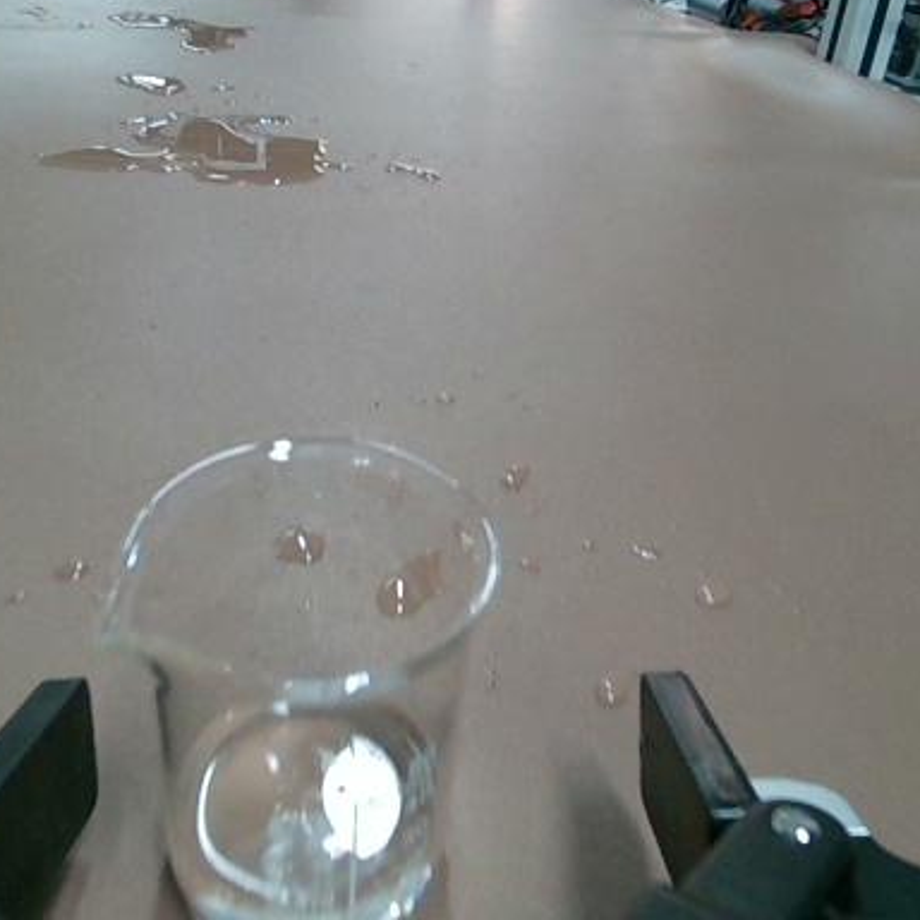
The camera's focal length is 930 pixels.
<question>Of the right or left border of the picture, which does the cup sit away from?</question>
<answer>Right</answer>
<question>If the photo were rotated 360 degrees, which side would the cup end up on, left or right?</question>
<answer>Left</answer>
